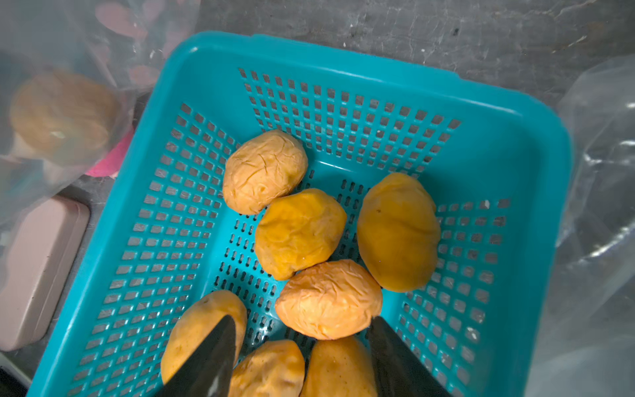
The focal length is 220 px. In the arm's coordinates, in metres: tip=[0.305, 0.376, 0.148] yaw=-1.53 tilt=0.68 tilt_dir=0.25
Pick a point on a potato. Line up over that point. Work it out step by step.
Potato: pixel (329, 301)
Going straight down, the gripper lands at: (323, 292)
Error right in the picture ≈ 0.004 m
Error up in the picture ≈ -0.006 m
Picture right, in the arm's axes = (cos(yaw), sin(yaw)) = (cos(-1.53), sin(-1.53)) = (0.041, -0.999)
Picture up, in the arm's axes = (-sin(yaw), cos(yaw)) = (0.999, 0.041)
Move = error right × picture right + error up × picture up = 0.004 × (0.041, -0.999) + (-0.006) × (0.999, 0.041) = (-0.006, -0.004) m
Goal = tip + move = (0.305, 0.376) + (-0.006, -0.004) = (0.299, 0.372) m
Length of the move = √((-0.006)² + (-0.004)²) = 0.007 m
Lined up to begin with (within 0.02 m)? 0.007 < 0.02, so yes
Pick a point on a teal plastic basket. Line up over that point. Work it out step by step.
Teal plastic basket: pixel (380, 116)
Going straight down, the gripper lands at: (323, 292)
Error right in the picture ≈ 0.043 m
Error up in the picture ≈ 0.114 m
Picture right, in the arm's axes = (cos(yaw), sin(yaw)) = (cos(-1.53), sin(-1.53)) = (0.041, -0.999)
Picture up, in the arm's axes = (-sin(yaw), cos(yaw)) = (0.999, 0.041)
Move = error right × picture right + error up × picture up = 0.043 × (0.041, -0.999) + 0.114 × (0.999, 0.041) = (0.116, -0.038) m
Goal = tip + move = (0.305, 0.376) + (0.116, -0.038) = (0.421, 0.338) m
Length of the move = √(0.116² + (-0.038)²) = 0.122 m
Lined up to begin with (within 0.02 m)? 0.122 ≥ 0.02, so no
